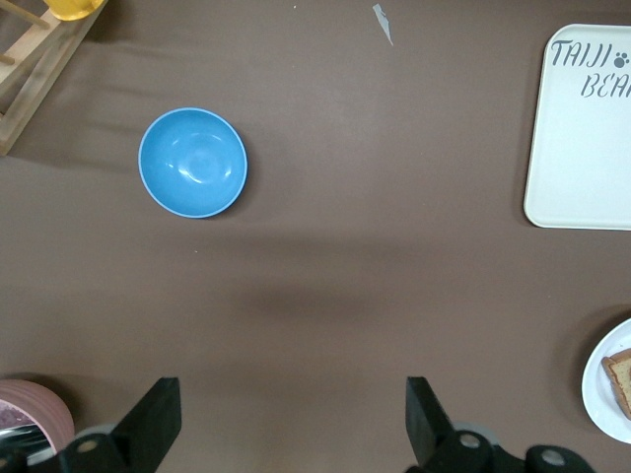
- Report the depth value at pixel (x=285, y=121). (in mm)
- approximately 511 millimetres
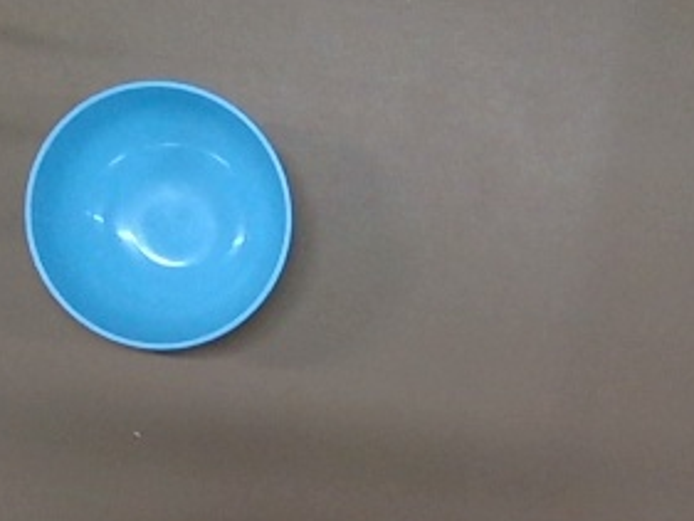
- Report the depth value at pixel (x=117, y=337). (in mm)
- approximately 495 millimetres
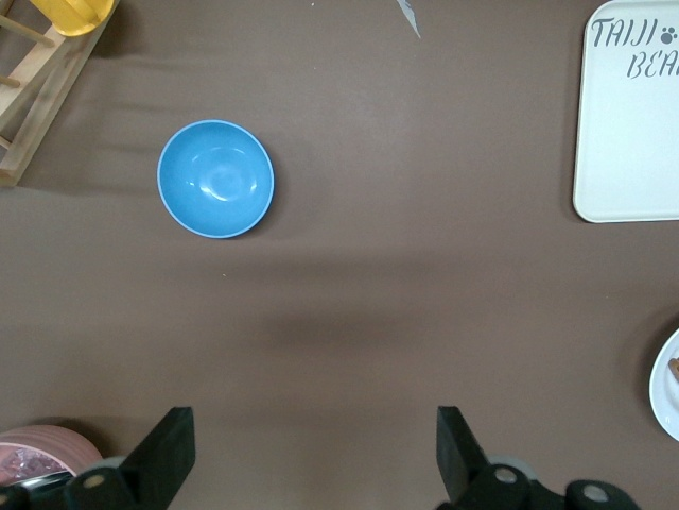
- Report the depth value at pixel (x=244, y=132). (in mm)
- approximately 463 millimetres
